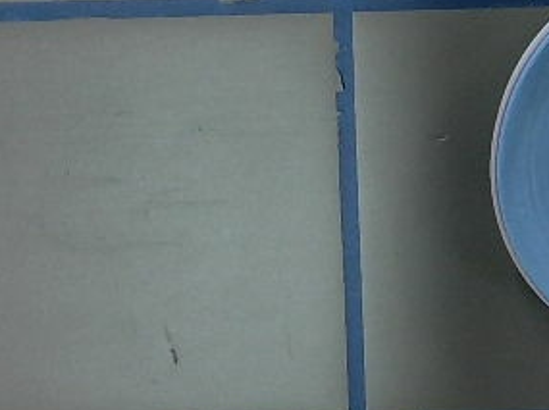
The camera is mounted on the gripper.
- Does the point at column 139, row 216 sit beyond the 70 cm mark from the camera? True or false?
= False.
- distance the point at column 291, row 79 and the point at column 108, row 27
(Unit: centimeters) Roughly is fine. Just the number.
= 10
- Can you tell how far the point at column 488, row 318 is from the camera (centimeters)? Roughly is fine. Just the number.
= 50
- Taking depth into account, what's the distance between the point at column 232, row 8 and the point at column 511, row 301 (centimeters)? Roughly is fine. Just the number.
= 22
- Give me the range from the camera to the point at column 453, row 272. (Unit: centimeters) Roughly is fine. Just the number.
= 50
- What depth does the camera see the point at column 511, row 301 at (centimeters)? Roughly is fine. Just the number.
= 50
